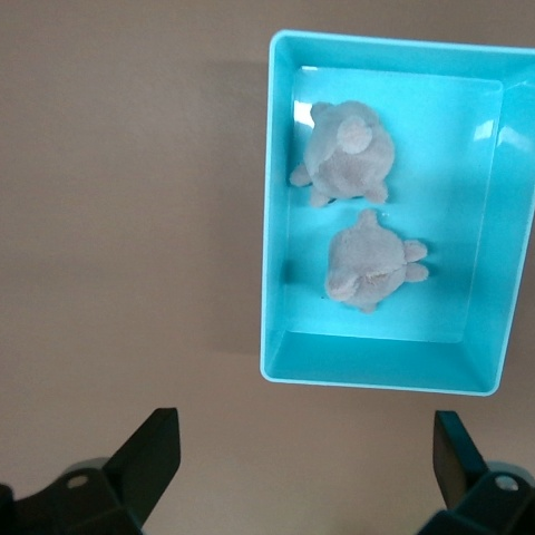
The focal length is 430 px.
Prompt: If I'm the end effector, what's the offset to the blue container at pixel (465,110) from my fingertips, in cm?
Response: right by 15.0, up by 20.7, forward by 31.3

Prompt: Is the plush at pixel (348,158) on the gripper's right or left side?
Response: right

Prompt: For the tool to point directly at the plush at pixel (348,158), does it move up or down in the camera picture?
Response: up

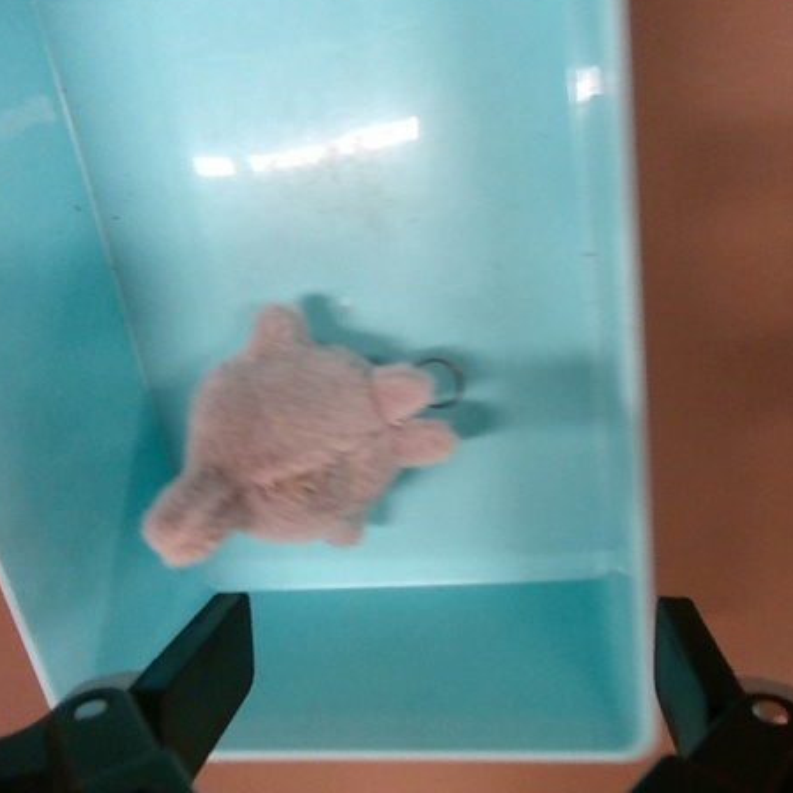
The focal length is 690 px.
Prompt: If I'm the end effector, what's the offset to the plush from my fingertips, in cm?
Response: left by 6.2, up by 3.4, forward by 9.8

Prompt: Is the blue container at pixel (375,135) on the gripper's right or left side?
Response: left

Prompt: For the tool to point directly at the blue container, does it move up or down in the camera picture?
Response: up

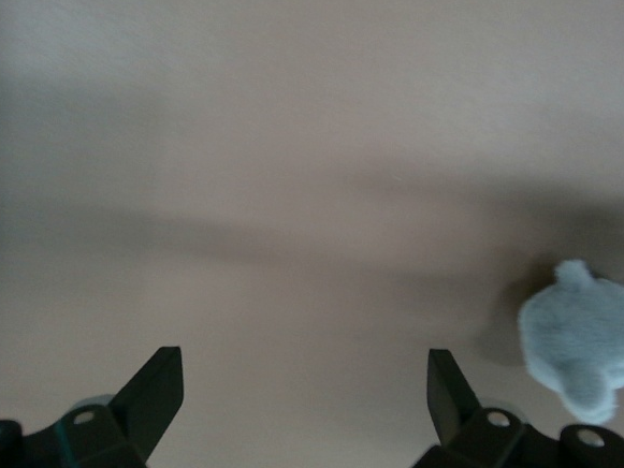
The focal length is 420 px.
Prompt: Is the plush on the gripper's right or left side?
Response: right

